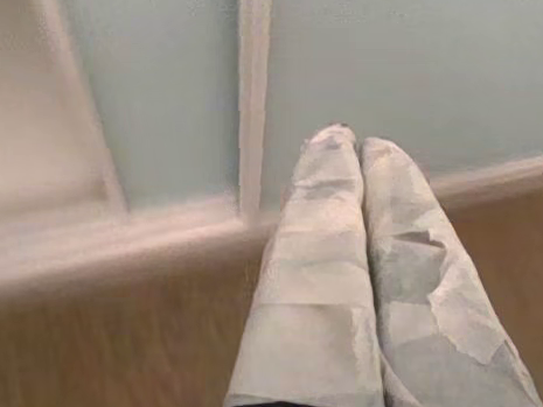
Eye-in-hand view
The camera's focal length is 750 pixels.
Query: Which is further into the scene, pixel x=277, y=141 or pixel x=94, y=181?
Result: Pixel x=94, y=181
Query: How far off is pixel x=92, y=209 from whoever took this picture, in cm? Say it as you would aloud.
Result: Ninety-eight centimetres
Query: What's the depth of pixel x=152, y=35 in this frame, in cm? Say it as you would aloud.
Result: Sixty-three centimetres
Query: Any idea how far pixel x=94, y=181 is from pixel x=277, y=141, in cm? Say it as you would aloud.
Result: Thirty-four centimetres
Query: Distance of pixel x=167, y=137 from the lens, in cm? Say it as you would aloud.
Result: Seventy-six centimetres
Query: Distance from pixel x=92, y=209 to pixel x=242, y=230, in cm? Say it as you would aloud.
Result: Twenty centimetres
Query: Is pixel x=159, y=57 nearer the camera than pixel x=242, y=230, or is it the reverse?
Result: Pixel x=159, y=57
